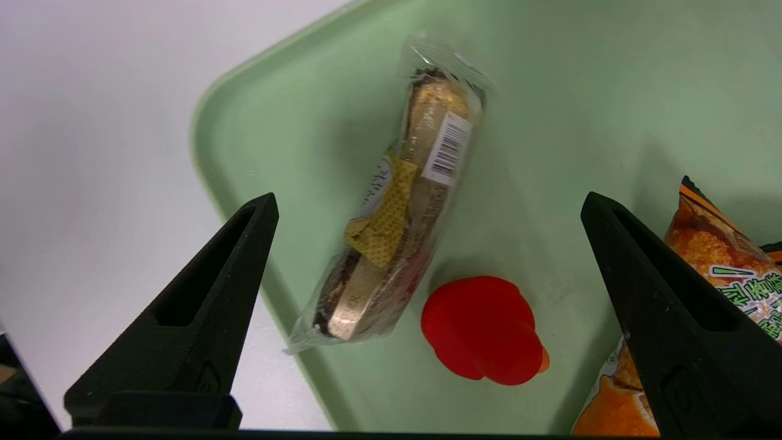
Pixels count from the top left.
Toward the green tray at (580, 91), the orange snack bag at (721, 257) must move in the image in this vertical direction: up.
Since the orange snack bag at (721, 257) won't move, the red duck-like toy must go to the right in the image to meet it.
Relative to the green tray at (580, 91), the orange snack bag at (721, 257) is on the right in the image.
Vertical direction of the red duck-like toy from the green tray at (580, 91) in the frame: down
